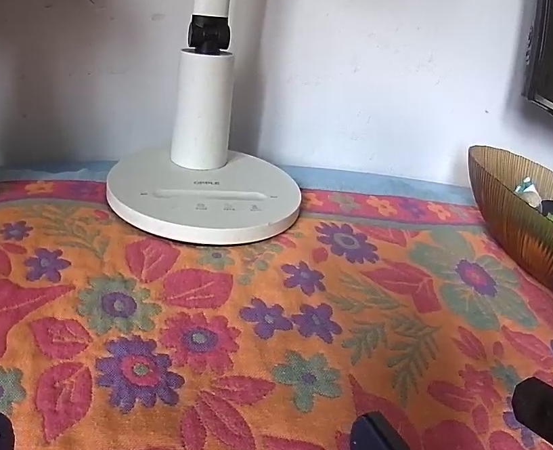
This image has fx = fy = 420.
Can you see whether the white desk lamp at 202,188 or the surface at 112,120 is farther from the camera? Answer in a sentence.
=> Between the surface at 112,120 and the white desk lamp at 202,188, the one that lies farther from the camera is the surface at 112,120.
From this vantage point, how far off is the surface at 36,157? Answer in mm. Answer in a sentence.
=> The surface at 36,157 lies at roughly 377 mm from the camera.
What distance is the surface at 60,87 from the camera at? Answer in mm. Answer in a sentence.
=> In this image, the depth of the surface at 60,87 is roughly 354 mm.
